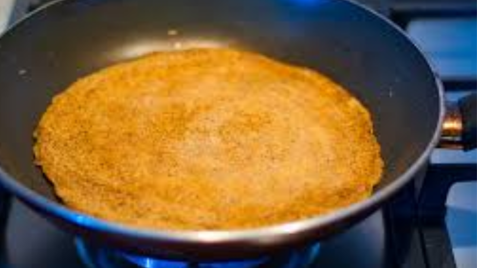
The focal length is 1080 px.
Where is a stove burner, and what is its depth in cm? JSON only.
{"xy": [145, 262], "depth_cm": 58.0}
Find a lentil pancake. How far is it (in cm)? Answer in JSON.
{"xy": [208, 142], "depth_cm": 62.4}
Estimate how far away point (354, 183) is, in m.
0.598
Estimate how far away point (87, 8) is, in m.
0.692
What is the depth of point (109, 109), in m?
0.651
